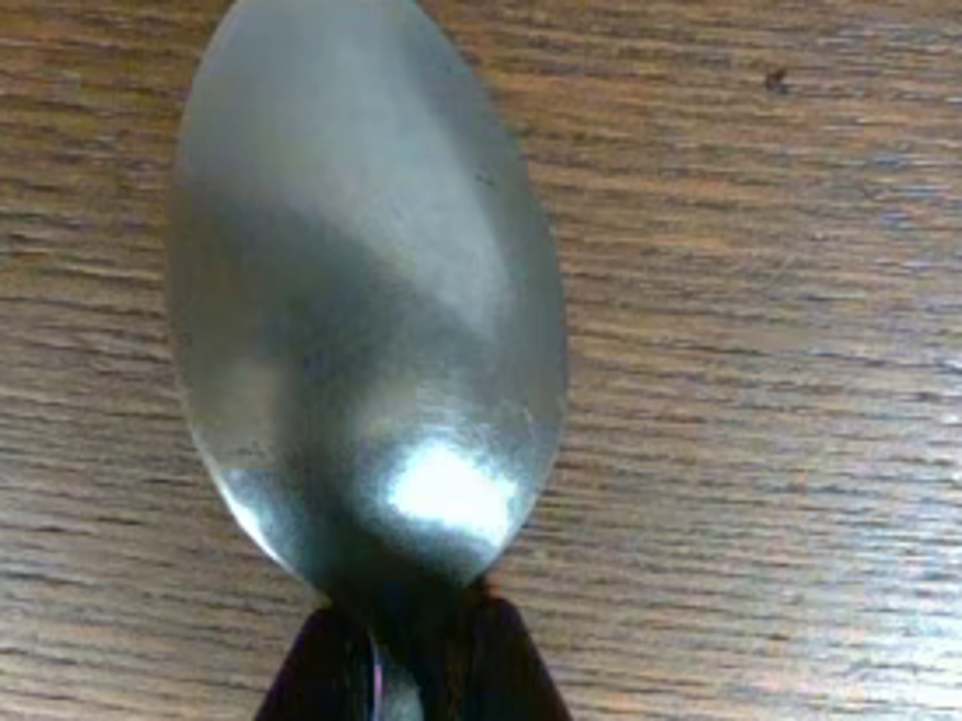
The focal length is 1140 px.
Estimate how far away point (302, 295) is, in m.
0.086
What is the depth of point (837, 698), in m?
0.099
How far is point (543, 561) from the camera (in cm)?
9.5
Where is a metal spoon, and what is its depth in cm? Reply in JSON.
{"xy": [365, 288], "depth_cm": 8.5}
